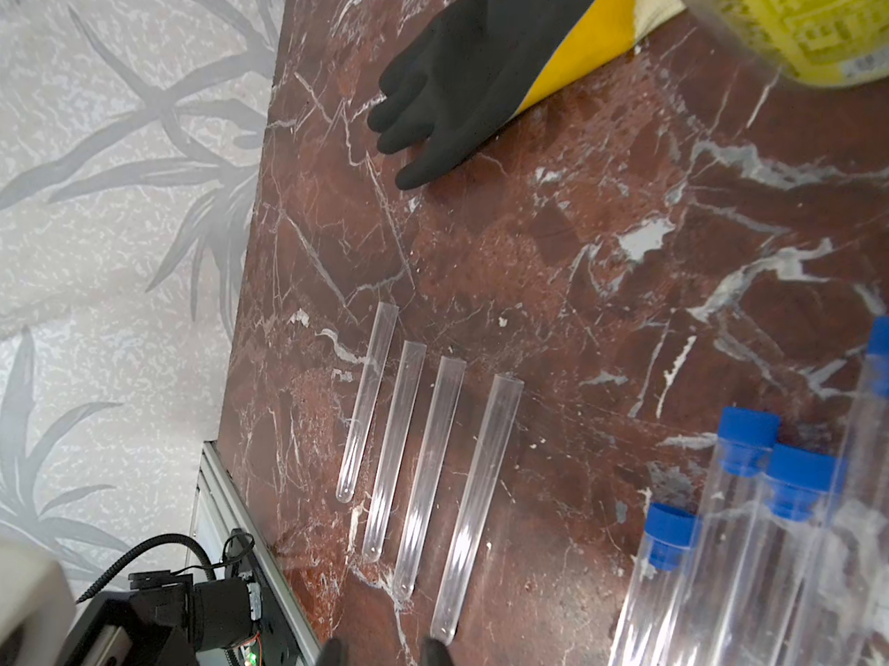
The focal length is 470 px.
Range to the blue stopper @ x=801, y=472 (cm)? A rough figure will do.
14 cm.

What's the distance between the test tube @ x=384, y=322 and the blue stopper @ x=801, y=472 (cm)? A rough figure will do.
25 cm.

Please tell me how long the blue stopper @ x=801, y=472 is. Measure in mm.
20 mm.

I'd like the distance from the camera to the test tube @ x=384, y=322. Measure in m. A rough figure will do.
0.35 m.

